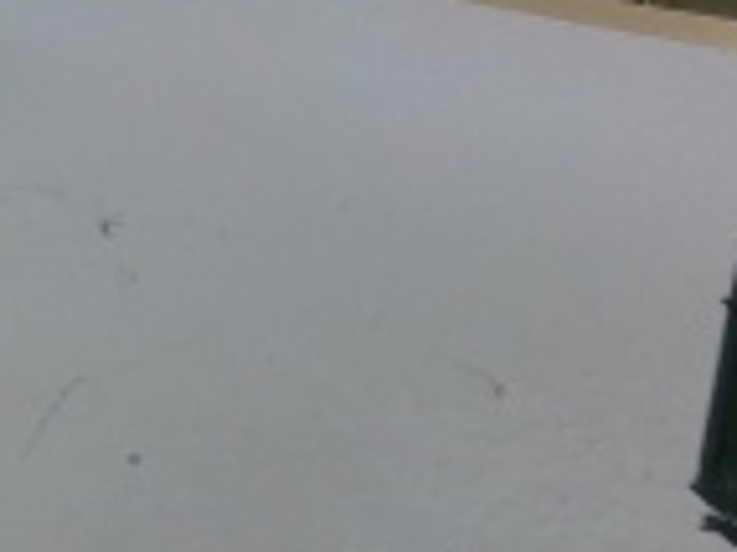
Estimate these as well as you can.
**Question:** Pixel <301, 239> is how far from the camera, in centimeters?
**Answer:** about 28.5 cm

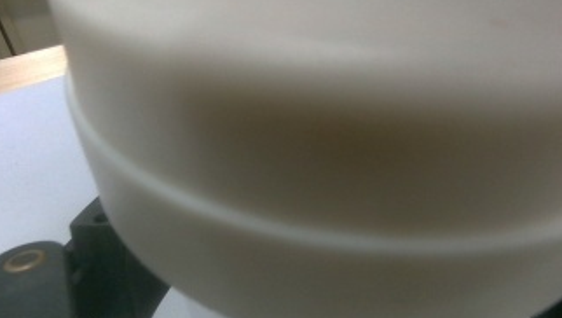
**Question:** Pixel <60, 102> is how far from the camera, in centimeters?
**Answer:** about 22.8 cm

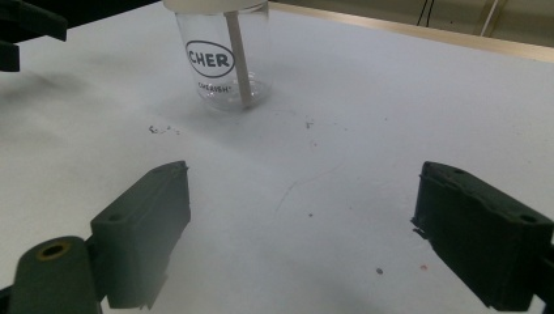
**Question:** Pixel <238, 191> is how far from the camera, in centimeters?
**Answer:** about 18.4 cm

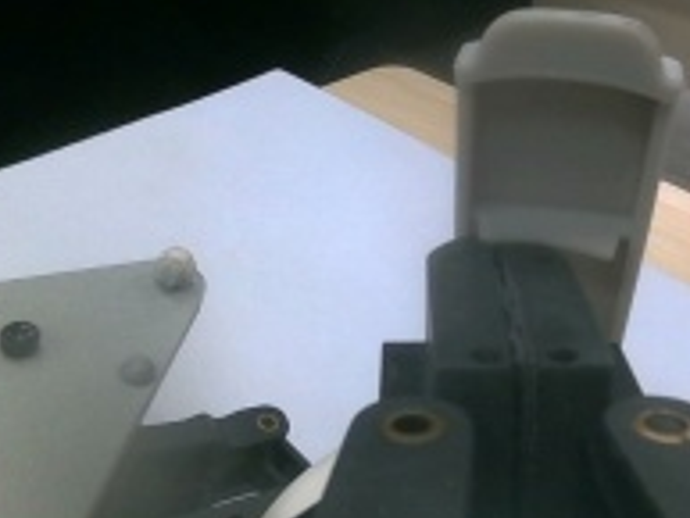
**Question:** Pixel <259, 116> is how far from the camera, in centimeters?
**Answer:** about 47.9 cm

